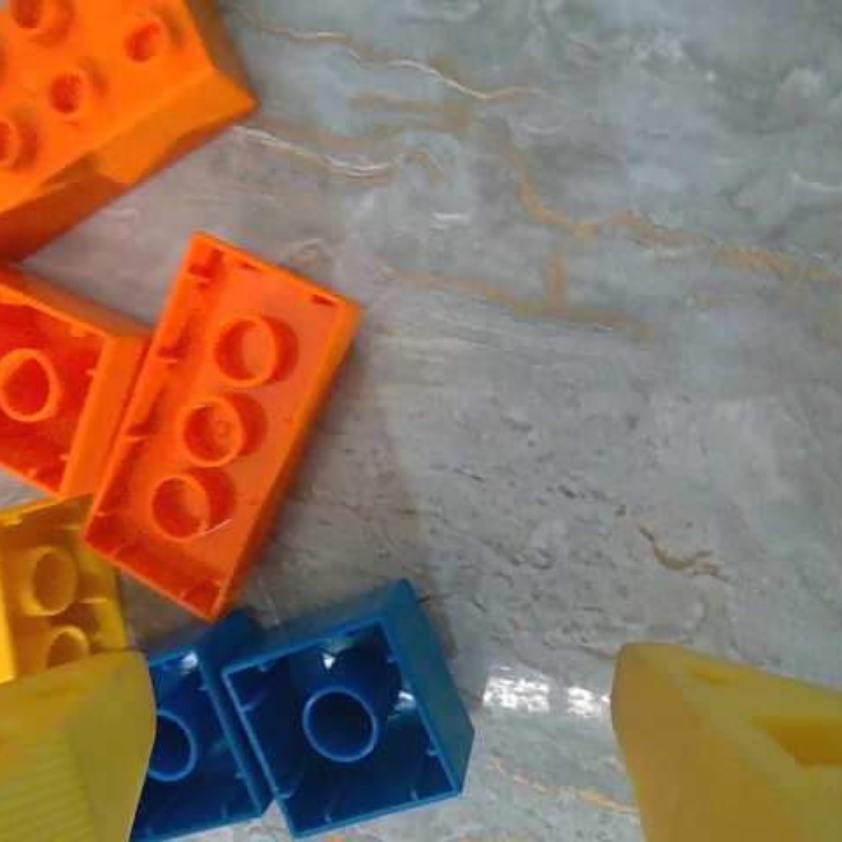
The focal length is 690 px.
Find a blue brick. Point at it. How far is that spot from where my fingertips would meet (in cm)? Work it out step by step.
Where the fingertips would meet: pixel (383, 681), depth ≈ 9.3 cm
Blue brick: pixel (344, 693), depth ≈ 12.2 cm
Forward = object depth - fingertip depth = 12.2 - 9.3 = 2.9 cm
Right of the fingertips ≈ -0.7 cm
Down from the fingertips ≈ 1.3 cm
Distance = √(forward² + right² + down²) = √(2.9² + (-0.7)² + 1.3²) = 3.3 cm
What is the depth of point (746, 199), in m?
0.110
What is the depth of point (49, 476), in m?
0.122
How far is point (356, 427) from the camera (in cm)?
13.0
